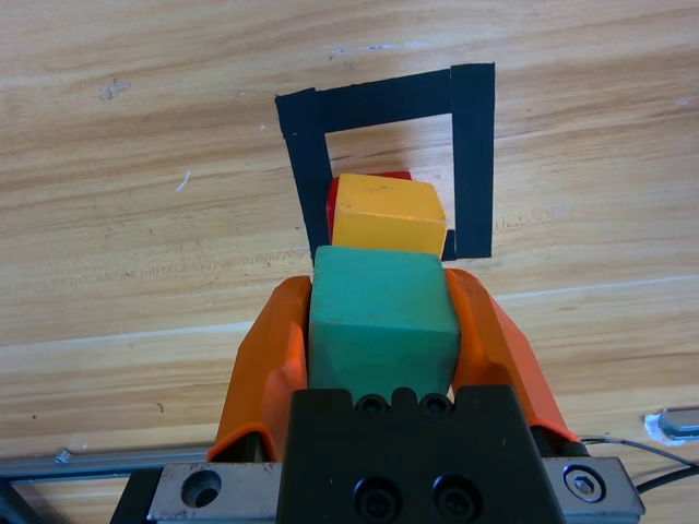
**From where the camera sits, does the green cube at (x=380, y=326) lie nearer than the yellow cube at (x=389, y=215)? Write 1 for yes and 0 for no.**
1

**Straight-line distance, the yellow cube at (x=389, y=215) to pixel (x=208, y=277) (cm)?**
15.1 centimetres

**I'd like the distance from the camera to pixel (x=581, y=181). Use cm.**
22.0 centimetres

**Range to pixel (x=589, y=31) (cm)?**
18.5 centimetres

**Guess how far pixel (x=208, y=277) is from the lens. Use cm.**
25.8 centimetres

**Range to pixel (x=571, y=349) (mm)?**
277 millimetres

